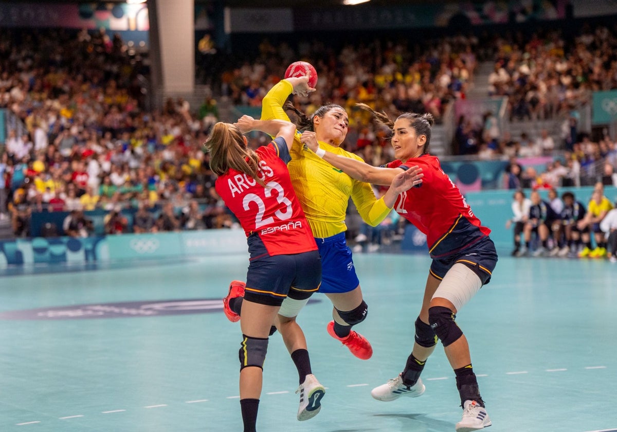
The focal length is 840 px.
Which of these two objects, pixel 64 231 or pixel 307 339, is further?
pixel 64 231

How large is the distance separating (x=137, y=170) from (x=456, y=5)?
16.8m

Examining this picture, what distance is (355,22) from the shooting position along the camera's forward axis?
117 feet

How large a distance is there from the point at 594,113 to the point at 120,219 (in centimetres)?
1406

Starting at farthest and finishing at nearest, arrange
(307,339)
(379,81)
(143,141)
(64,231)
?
(379,81), (143,141), (64,231), (307,339)

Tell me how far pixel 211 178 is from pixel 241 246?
2.27 m

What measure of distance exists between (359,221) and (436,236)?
60.0 ft

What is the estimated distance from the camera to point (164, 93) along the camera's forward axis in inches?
1151

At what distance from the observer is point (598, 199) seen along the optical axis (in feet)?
58.7

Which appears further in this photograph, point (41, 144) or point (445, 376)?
point (41, 144)

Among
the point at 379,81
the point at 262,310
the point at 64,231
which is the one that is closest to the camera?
the point at 262,310

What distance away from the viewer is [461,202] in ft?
18.3

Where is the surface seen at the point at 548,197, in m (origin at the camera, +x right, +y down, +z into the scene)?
(5.54, -0.43, 19.44)

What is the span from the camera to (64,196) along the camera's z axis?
73.1 ft

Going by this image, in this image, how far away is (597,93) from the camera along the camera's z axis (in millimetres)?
24969

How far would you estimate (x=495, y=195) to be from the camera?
20438mm

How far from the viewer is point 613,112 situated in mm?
24672

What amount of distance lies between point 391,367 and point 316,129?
2352 mm

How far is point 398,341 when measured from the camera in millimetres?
8727

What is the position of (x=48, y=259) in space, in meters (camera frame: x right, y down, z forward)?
(-6.74, 1.12, 21.78)

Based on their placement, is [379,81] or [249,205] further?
[379,81]

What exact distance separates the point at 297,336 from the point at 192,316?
5.75 meters

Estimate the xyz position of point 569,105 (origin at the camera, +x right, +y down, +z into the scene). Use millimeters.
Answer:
(8100, -3423, 26125)
